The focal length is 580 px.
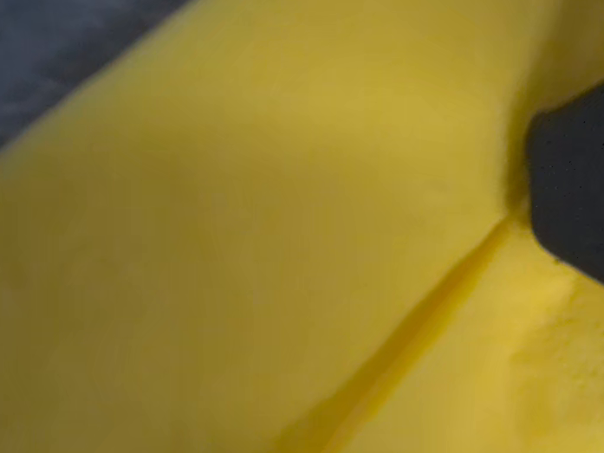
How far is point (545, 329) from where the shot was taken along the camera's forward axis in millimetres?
74

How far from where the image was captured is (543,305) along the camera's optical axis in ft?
0.241

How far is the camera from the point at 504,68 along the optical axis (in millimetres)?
73

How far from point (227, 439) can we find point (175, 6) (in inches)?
1.78

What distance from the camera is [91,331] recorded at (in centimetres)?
7.2

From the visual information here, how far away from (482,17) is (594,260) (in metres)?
0.031

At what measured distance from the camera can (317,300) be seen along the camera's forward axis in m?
0.073

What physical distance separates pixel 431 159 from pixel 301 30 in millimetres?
19

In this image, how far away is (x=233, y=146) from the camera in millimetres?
71

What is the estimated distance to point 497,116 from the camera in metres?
0.073

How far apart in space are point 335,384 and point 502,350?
2.2 cm

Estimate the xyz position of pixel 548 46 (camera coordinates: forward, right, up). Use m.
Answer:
(0.073, 0.031, 0.022)

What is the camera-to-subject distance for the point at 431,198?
2.89 inches

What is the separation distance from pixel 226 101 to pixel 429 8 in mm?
25

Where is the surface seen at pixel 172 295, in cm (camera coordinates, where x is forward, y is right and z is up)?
(7.2, -1.3, -0.8)

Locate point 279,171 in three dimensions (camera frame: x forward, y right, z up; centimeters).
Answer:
(7.2, -0.2, 0.6)

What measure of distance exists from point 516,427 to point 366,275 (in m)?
0.029

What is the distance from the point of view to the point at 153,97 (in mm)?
70
